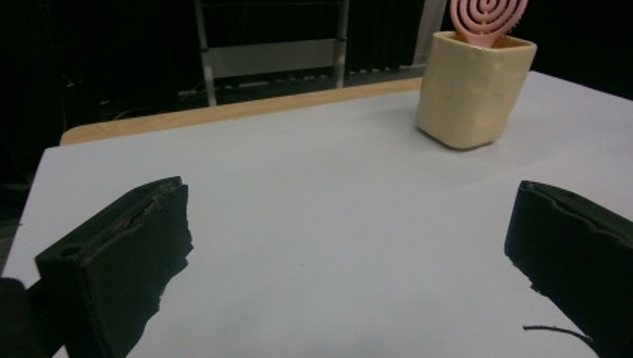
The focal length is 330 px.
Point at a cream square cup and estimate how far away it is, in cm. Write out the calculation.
Pixel: (475, 75)
Edge pixels: (459, 148), (483, 48)
Size in the image = √((483 - 459)² + (148 - 48)²) = 103 px
Real size ≈ 10.4 cm
Depth = focal length · real size / size in the image = 330 · 10.4 / 103 = 33.3 cm
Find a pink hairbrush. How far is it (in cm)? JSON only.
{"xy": [484, 18], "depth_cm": 33.2}
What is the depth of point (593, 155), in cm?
36.9
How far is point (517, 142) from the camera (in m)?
0.39
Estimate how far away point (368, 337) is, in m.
0.18
